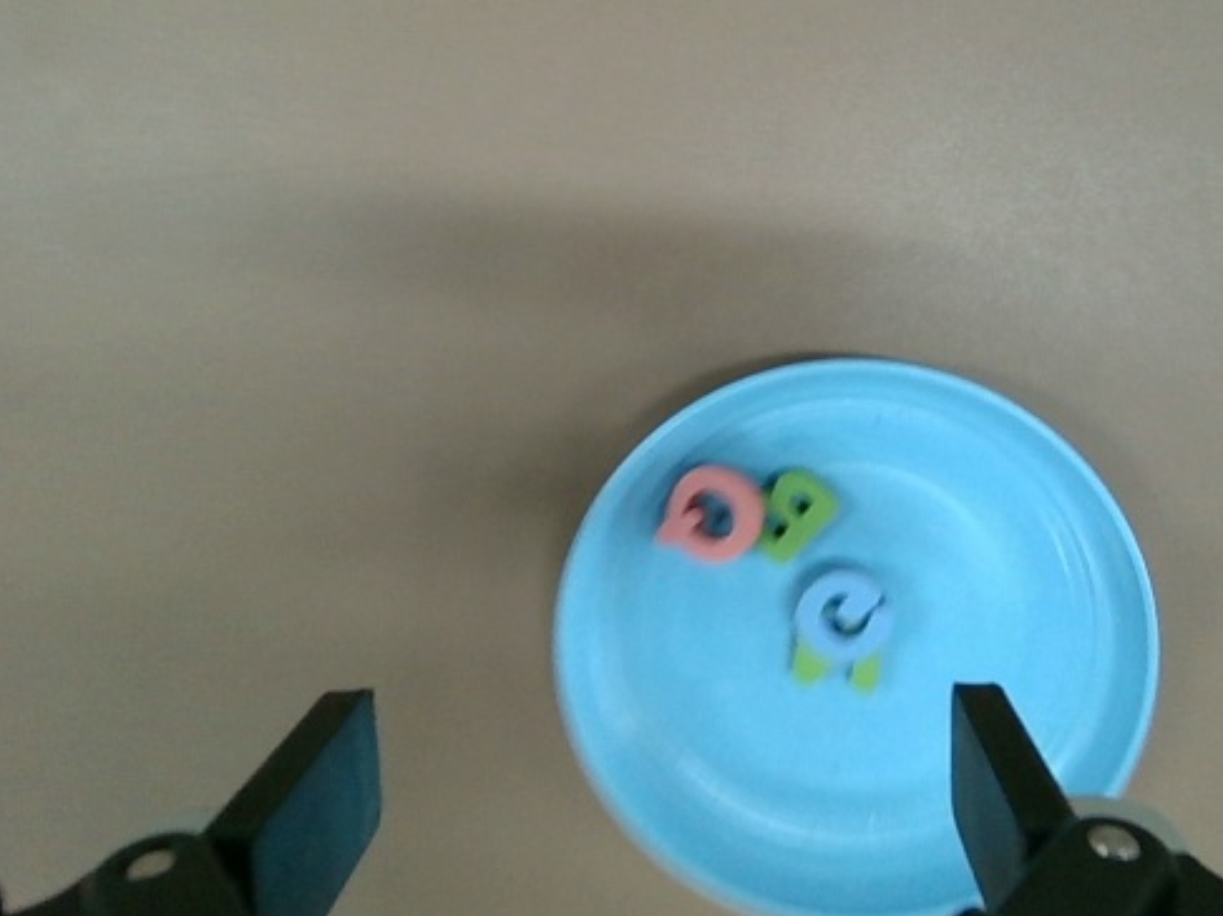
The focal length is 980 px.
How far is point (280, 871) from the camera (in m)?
0.117
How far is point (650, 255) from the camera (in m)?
0.337
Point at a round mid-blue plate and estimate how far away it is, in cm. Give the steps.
Position in the image: (786, 791)
Endpoints: (619, 821), (1080, 459)
Size in pixels = sqrt((1080 - 619)^2 + (821 - 459)^2) = 586 px
True size: about 19.8 cm
Distance from the camera = focal length * true size / size in pixels = 980 * 19.8 / 586 = 33.1 cm
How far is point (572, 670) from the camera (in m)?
0.332
